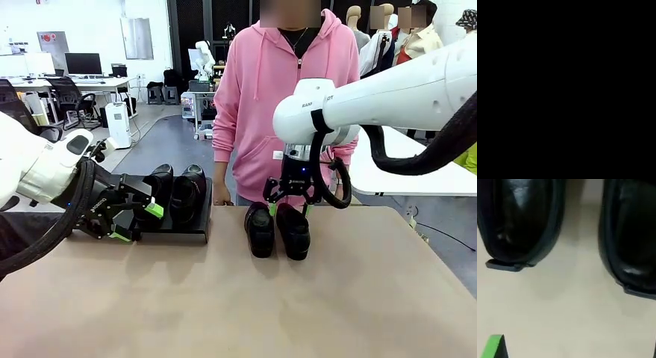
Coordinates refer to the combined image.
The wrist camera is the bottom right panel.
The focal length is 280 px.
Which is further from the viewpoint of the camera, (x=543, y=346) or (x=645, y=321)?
(x=543, y=346)

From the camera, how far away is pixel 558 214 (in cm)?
18.9

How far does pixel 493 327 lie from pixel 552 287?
109 mm

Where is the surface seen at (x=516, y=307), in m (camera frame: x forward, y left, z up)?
(0.335, 0.061, -0.048)

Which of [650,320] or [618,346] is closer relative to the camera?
[650,320]

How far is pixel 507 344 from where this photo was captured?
366 millimetres

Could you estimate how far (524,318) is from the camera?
34.0 cm

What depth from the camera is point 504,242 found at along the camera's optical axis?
20.4 centimetres

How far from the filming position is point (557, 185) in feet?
0.577

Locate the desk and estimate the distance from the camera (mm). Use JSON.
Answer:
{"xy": [577, 301], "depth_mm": 316}

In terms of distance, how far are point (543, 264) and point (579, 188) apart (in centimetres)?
9.2

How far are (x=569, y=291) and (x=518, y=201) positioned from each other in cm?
13.9

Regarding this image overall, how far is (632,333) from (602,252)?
16.9cm

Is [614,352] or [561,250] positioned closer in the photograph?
[561,250]

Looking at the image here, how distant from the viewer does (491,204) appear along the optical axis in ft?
0.641

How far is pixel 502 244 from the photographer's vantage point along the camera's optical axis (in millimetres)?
202

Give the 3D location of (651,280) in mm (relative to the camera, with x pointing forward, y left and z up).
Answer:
(190, -60, -9)

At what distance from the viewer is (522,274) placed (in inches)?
12.23
